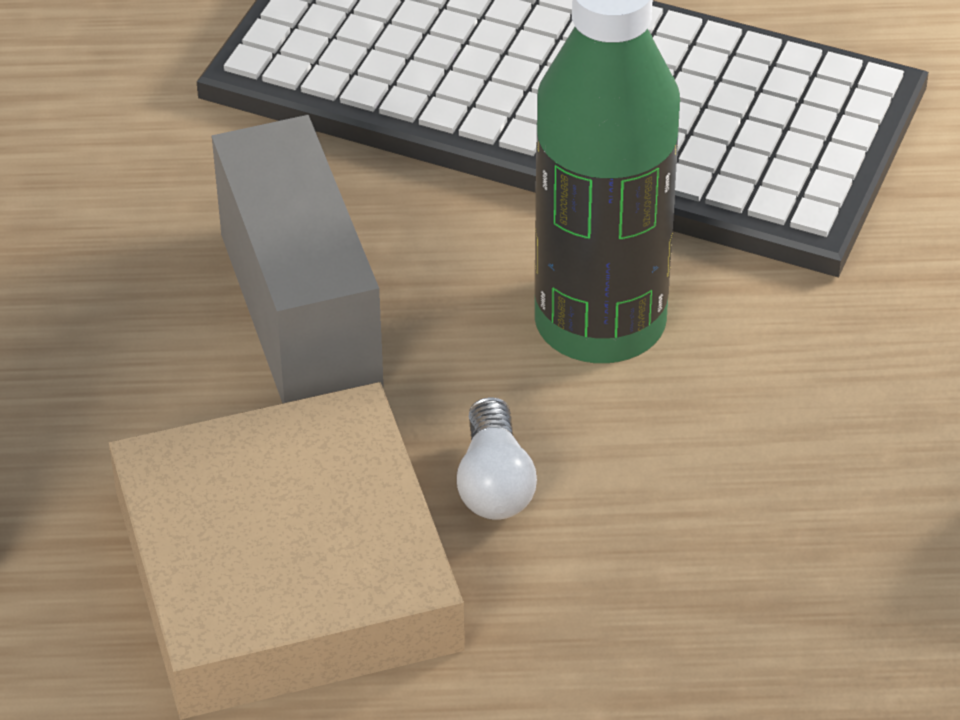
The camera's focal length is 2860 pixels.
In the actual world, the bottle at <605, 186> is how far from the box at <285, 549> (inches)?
7

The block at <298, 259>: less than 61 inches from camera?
Yes.

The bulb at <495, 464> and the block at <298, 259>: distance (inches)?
5

